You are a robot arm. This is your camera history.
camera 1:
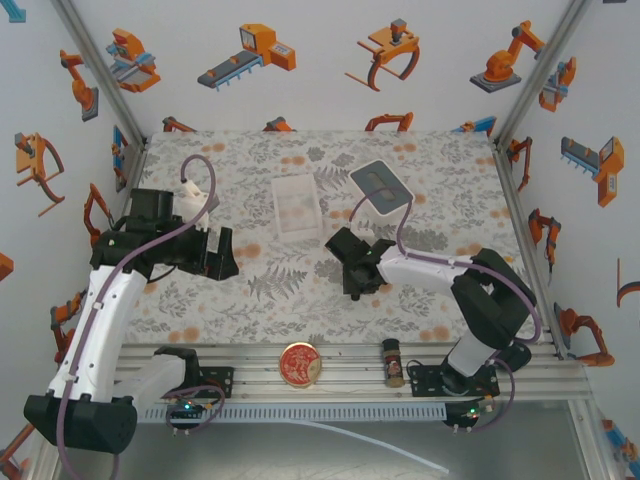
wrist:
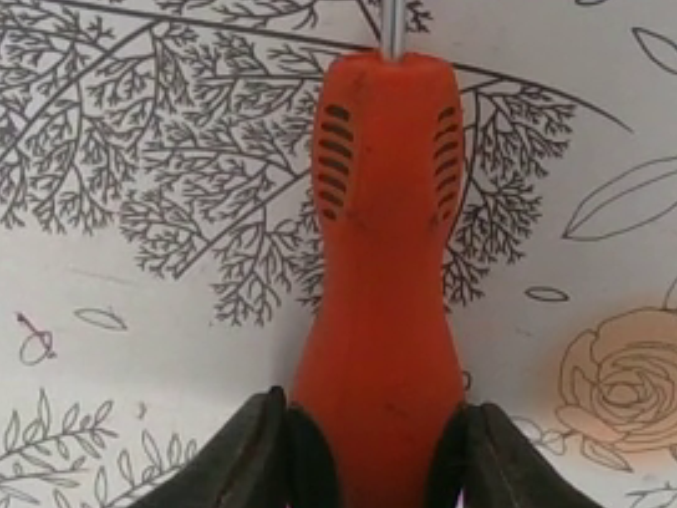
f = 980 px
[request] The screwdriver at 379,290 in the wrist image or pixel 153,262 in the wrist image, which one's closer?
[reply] the screwdriver at 379,290 in the wrist image
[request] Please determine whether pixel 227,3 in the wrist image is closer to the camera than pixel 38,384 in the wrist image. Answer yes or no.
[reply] yes
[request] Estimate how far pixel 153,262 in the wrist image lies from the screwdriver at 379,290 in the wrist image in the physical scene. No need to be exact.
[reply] about 39 mm
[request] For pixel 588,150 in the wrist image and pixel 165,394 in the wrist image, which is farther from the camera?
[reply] pixel 165,394 in the wrist image
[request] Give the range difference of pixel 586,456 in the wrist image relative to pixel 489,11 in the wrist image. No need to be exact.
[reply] about 29 mm
